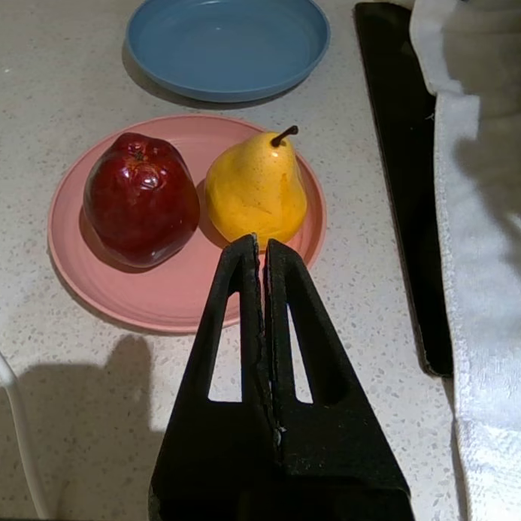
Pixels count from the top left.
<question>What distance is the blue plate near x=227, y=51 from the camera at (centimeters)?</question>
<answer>44.9 cm.</answer>
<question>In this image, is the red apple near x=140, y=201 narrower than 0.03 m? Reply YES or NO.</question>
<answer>NO.</answer>
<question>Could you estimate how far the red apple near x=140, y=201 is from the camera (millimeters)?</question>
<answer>261 mm.</answer>
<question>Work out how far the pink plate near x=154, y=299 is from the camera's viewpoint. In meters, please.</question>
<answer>0.300 m.</answer>
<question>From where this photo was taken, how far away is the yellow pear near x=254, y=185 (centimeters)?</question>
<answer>27.6 cm.</answer>
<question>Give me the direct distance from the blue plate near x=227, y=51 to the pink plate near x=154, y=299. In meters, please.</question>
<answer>0.274 m.</answer>
